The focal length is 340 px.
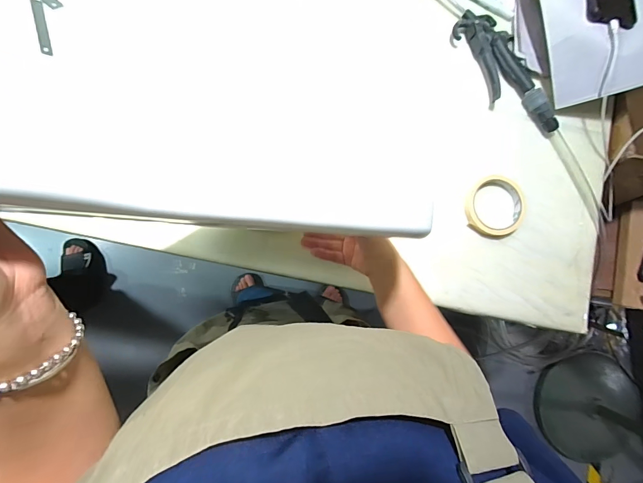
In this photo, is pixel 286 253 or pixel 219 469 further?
pixel 286 253

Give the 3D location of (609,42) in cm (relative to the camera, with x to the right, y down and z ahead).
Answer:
(42.4, -29.2, 49.6)

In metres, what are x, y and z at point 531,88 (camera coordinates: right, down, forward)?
(0.340, -0.247, 0.546)

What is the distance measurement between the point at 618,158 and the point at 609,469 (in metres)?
1.22

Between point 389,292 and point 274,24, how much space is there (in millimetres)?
470

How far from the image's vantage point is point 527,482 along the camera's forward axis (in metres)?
0.18

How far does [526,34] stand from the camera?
552mm

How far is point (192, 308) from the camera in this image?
1.21 meters

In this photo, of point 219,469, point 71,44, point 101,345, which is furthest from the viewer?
point 101,345

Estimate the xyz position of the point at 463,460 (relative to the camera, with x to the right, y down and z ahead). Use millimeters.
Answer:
(77, 118, 185)

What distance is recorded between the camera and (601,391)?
1.22 meters

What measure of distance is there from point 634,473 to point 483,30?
1560 millimetres

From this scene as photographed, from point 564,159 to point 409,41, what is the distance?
32.3cm

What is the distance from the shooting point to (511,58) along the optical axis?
21.64 inches

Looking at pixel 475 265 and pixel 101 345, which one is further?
pixel 101 345

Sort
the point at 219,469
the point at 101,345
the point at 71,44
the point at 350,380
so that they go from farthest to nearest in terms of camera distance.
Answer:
the point at 101,345 → the point at 71,44 → the point at 350,380 → the point at 219,469

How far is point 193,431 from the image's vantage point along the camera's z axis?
0.18m

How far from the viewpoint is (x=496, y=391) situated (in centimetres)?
115.6

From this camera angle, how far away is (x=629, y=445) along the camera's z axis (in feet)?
3.81

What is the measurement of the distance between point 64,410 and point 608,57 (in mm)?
752

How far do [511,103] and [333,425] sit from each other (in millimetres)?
580

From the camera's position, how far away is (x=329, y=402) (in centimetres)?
19.0

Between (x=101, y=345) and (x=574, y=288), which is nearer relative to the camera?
(x=574, y=288)
